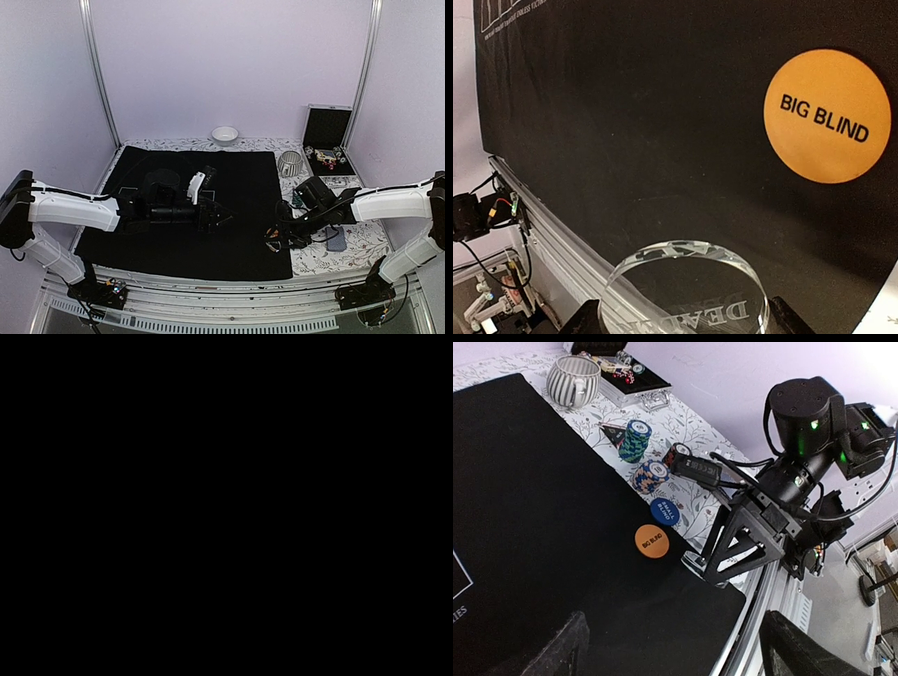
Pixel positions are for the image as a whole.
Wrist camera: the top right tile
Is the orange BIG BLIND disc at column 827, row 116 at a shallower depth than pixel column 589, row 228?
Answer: Yes
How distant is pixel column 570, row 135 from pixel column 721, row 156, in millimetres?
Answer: Roughly 151 mm
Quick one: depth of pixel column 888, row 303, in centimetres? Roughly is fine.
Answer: Roughly 8 cm
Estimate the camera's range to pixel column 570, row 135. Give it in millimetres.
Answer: Roughly 225 mm
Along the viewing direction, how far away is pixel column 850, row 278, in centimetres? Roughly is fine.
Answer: Roughly 9 cm
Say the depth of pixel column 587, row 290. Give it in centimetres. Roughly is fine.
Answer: Roughly 33 cm
